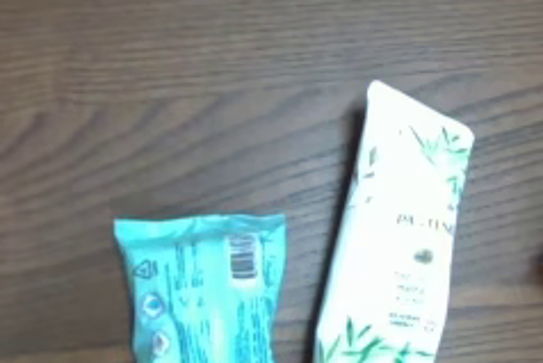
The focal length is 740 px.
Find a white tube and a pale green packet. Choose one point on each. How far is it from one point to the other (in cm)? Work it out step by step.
White tube: at (382, 313), depth ≈ 36.4 cm
Pale green packet: at (206, 263), depth ≈ 36.5 cm
Gap in the image plane ≈ 9.0 cm
Depth gap = 36.5 − 36.4 = 0.1 cm
Straight-line distance = √(gap in the image plane² + depth gap²) = √(9.0² + 0.1²) = 9.0 cm
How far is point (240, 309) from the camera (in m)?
0.360
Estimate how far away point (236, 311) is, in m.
0.360
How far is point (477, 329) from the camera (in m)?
0.405
